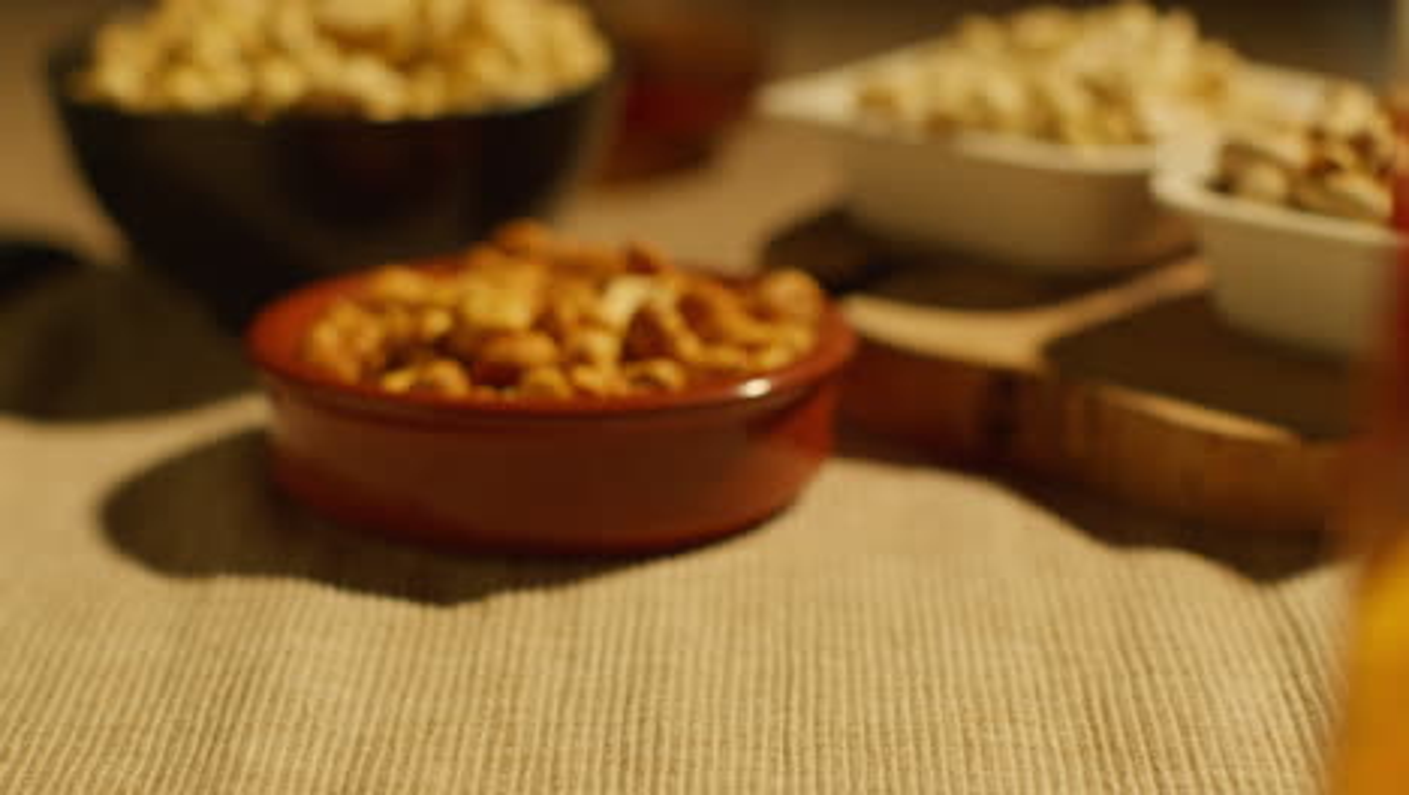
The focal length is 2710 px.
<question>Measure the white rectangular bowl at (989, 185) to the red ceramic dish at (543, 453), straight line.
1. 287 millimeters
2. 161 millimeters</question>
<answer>2</answer>
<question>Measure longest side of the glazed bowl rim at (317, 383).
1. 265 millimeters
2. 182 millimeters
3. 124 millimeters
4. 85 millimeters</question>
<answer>3</answer>
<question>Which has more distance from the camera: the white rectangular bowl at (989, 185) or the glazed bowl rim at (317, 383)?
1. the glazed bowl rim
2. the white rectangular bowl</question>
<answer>2</answer>
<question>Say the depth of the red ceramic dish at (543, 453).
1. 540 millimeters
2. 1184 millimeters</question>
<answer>1</answer>
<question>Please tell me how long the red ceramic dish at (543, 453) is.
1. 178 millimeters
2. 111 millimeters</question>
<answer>2</answer>
